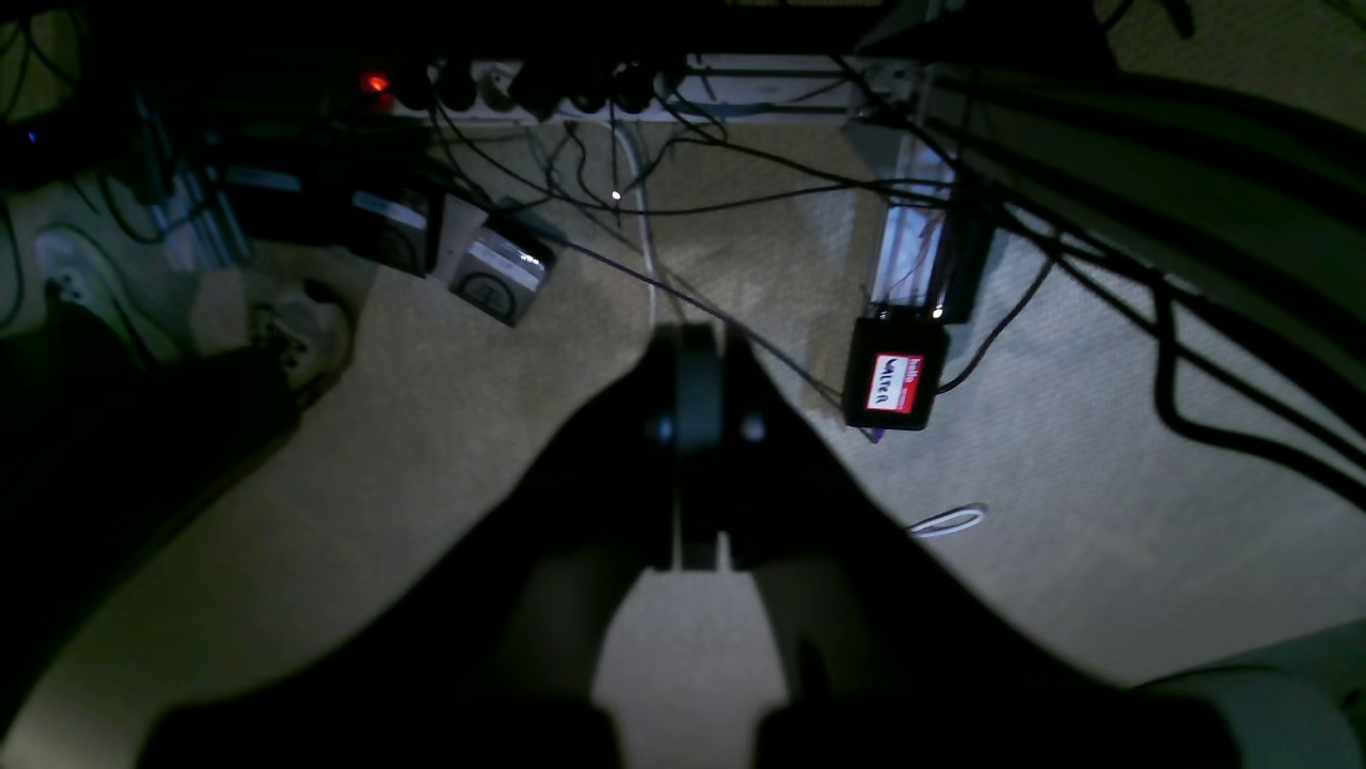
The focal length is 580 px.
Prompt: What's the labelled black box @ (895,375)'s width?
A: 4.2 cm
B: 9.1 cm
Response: B: 9.1 cm

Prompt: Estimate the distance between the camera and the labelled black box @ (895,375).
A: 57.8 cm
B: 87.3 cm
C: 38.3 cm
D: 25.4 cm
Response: A: 57.8 cm

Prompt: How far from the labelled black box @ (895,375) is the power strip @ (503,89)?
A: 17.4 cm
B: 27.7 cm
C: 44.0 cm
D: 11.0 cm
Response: C: 44.0 cm

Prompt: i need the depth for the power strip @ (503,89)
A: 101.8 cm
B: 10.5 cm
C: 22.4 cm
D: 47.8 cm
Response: D: 47.8 cm

